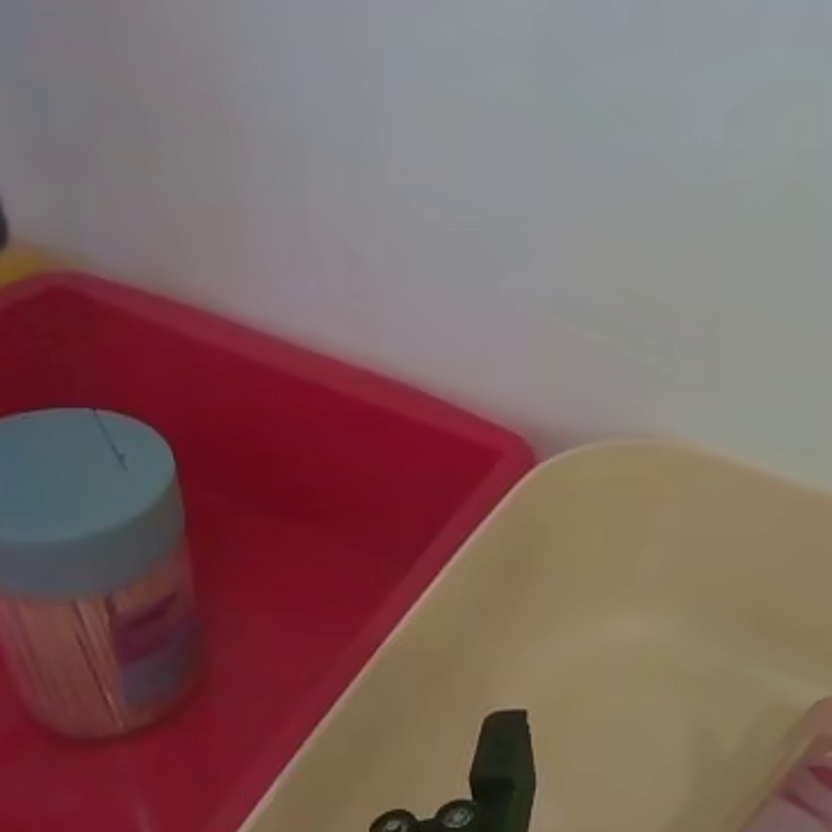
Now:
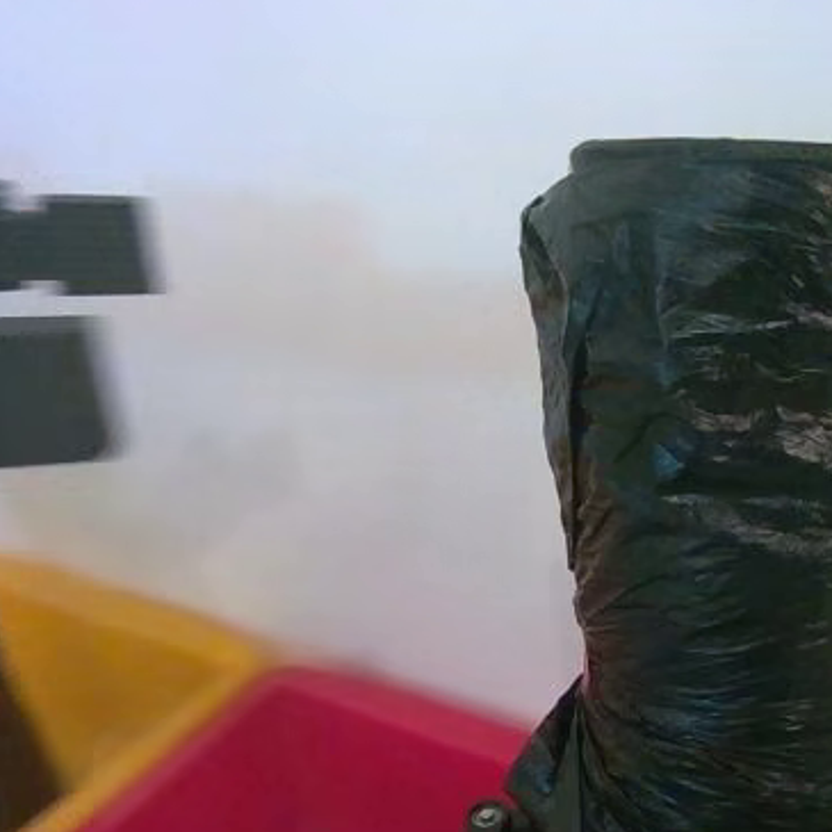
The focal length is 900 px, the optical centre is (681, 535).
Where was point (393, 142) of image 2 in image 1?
out of view
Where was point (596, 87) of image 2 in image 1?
out of view
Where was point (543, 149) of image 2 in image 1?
out of view
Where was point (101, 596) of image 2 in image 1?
out of view
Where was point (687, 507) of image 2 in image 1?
moved
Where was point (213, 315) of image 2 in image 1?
out of view
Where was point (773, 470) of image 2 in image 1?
moved
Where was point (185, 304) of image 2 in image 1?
out of view
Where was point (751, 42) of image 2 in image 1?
out of view
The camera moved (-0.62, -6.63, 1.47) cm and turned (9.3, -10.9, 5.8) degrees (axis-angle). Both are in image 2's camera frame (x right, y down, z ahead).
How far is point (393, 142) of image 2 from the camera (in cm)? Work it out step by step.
Same point in image 1: out of view, so can't triangulate
Depth by eye ≈ 23.3 cm
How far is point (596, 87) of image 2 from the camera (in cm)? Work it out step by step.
Same point in image 1: out of view, so can't triangulate
Depth by eye ≈ 20.5 cm
